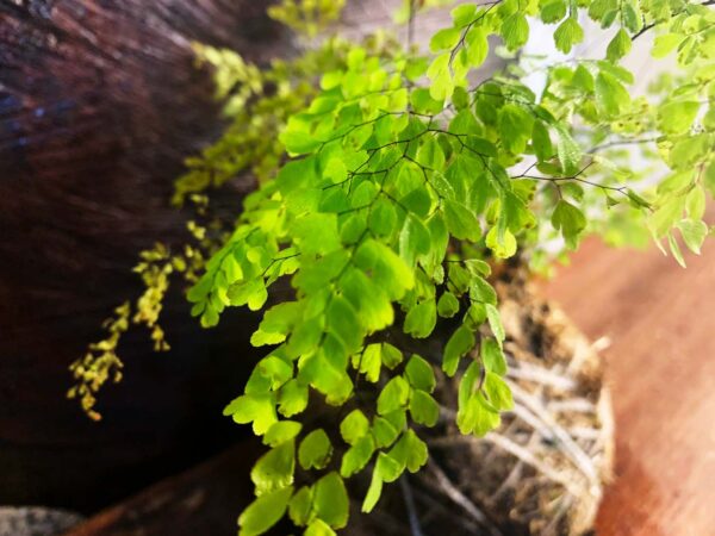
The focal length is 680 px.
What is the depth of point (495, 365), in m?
0.15
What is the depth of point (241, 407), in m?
0.15
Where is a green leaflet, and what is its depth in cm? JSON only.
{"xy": [274, 468], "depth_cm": 15.0}
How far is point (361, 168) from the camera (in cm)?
15.1
